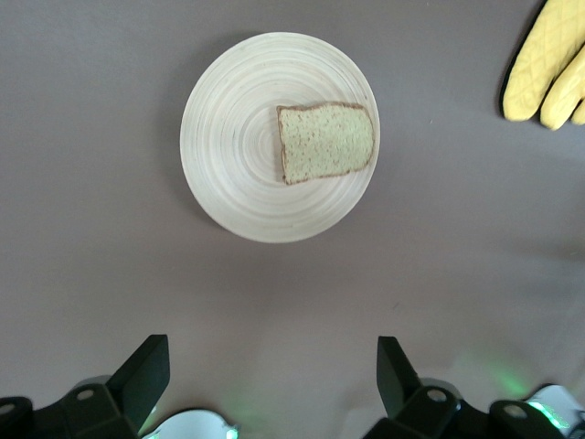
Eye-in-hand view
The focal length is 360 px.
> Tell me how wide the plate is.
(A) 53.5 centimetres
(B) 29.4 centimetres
(B)
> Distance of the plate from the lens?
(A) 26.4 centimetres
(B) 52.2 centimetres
(B)
